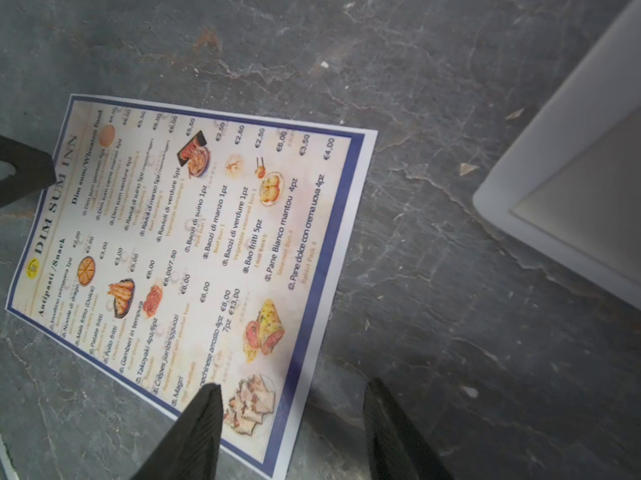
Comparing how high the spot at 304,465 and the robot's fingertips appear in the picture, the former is lower.
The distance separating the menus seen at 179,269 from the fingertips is 3.4 inches.
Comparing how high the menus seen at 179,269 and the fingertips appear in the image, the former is higher.
